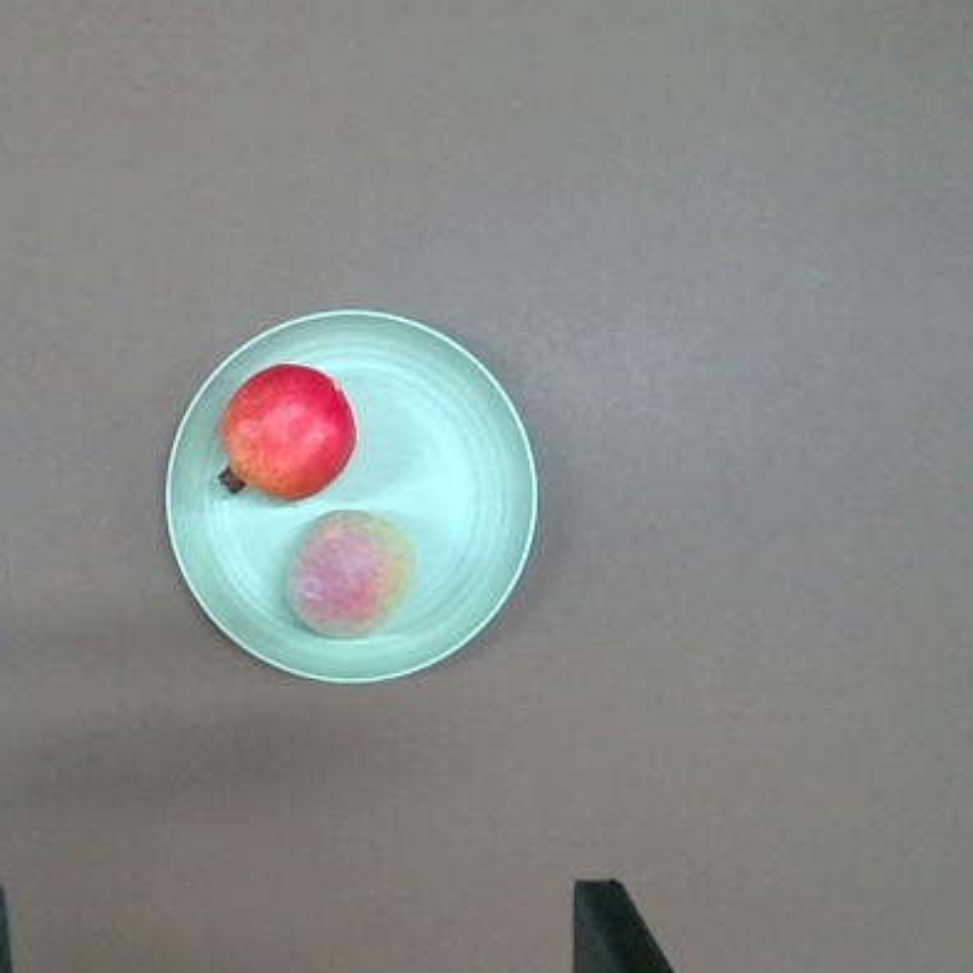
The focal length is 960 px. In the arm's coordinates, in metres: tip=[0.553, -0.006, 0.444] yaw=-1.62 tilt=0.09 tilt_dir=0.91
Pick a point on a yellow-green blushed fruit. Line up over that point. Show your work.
Yellow-green blushed fruit: at (352, 573)
Spot straight below the gripper: (380, 611)
Offset right in the image ≈ -0.015 m
Offset up in the image ≈ 0.023 m
Image right, in the arm's axes = (cos(yaw), sin(yaw)) = (cos(-1.62), sin(-1.62)) = (-0.049, -0.999)
Image up, in the arm's axes = (-sin(yaw), cos(yaw)) = (0.999, -0.049)
Move = offset right · image right + offset up · image up = -0.015 · (-0.049, -0.999) + 0.023 · (0.999, -0.049) = (0.024, 0.014) m
New position = tip + move = (0.553, -0.006) + (0.024, 0.014) = (0.577, 0.008) m
Length of the move = √(0.024² + 0.014²) = 0.028 m
Lined up before moving (within 0.02 m)? 0.028 ≥ 0.02, so no
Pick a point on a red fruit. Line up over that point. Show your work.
Red fruit: at (290, 429)
Spot straight below the gripper: (380, 611)
Offset right in the image ≈ -0.048 m
Offset up in the image ≈ 0.105 m
Image right, in the arm's axes = (cos(yaw), sin(yaw)) = (cos(-1.62), sin(-1.62)) = (-0.049, -0.999)
Image up, in the arm's axes = (-sin(yaw), cos(yaw)) = (0.999, -0.049)
Move = offset right · image right + offset up · image up = -0.048 · (-0.049, -0.999) + 0.105 · (0.999, -0.049) = (0.107, 0.043) m
New position = tip + move = (0.553, -0.006) + (0.107, 0.043) = (0.660, 0.037) m
Length of the move = √(0.107² + 0.043²) = 0.115 m
Lined up before moving (within 0.02 m)? 0.115 ≥ 0.02, so no
